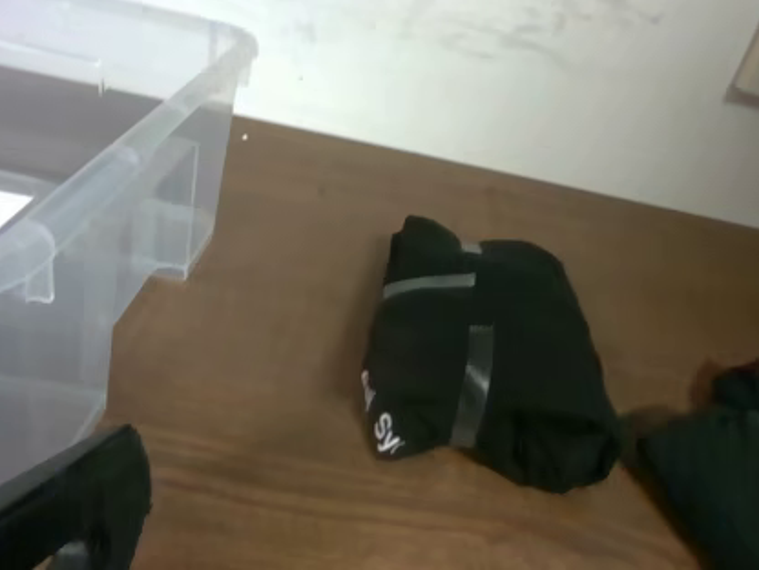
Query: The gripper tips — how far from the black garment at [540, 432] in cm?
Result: About 20.7 cm from the black garment at [540, 432].
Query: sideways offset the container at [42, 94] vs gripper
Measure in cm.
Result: 26.1 cm to the left or so.
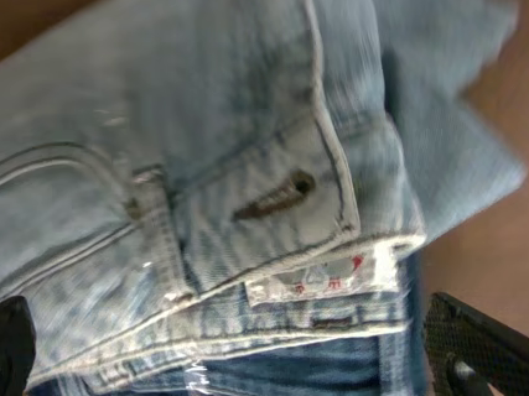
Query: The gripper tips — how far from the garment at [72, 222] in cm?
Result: About 10.9 cm from the garment at [72, 222].
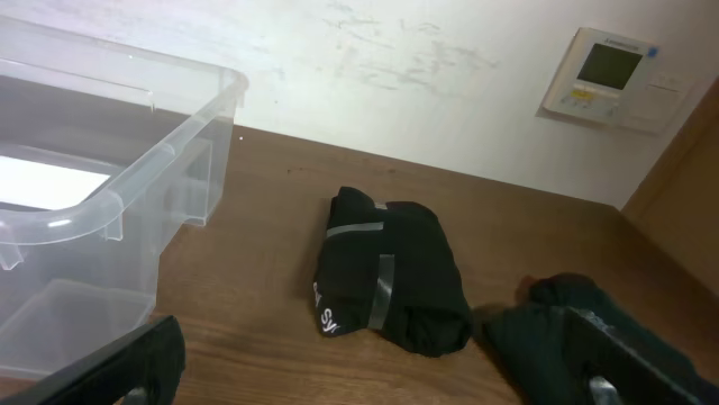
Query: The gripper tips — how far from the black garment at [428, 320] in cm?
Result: About 20.8 cm from the black garment at [428, 320].
